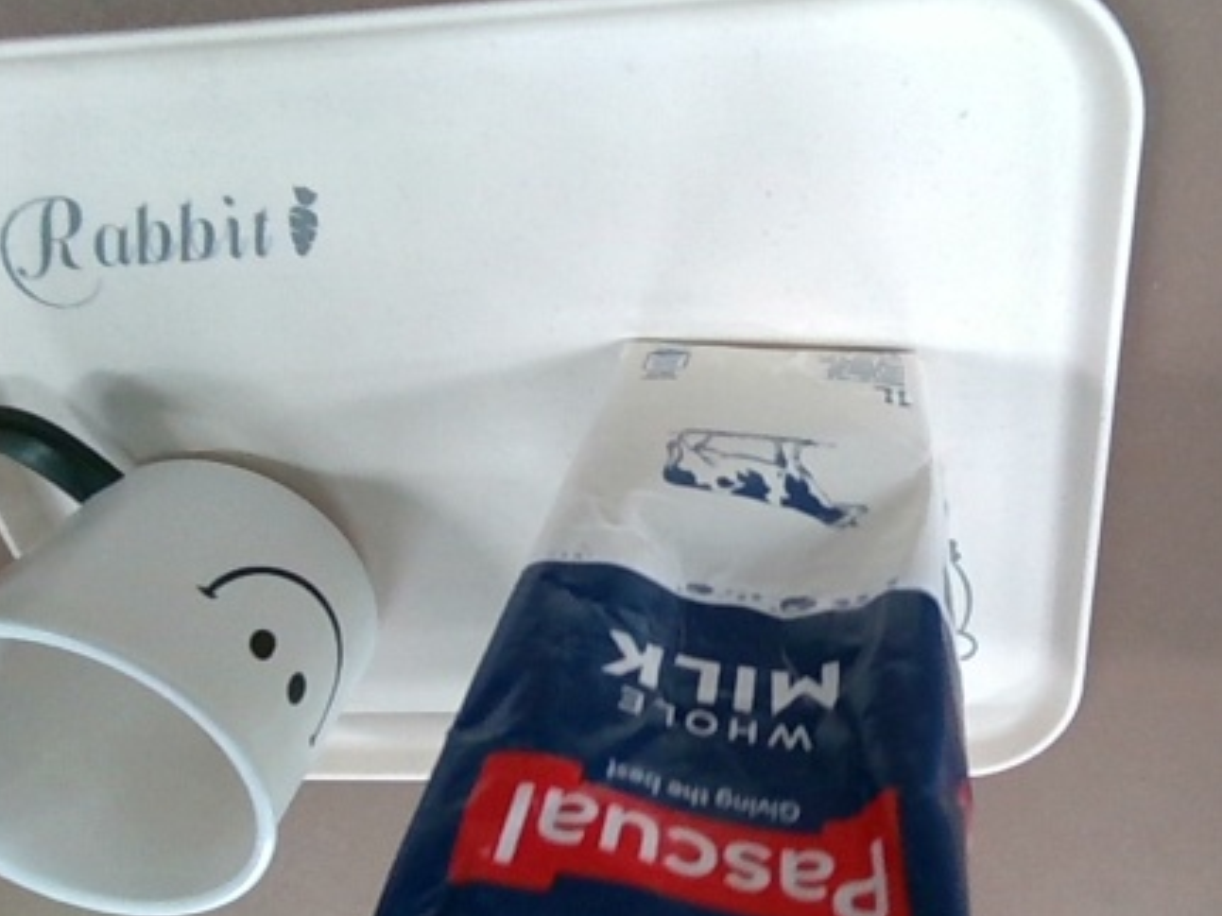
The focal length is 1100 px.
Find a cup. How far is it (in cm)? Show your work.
Pixel: (100, 724)
Edge pixels: (28, 889), (139, 467)
Size in pixels = √((139 − 28)² + (889 − 467)²) = 436 px
Physical size ≈ 11.2 cm
Distance = focal length × physical size ÷ size in pixels = 1100 × 11.2 ÷ 436 = 28.3 cm
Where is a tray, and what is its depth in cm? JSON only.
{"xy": [352, 256], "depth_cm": 26.8}
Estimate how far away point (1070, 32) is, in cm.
22.8
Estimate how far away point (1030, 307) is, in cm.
26.3
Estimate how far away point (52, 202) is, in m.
0.265
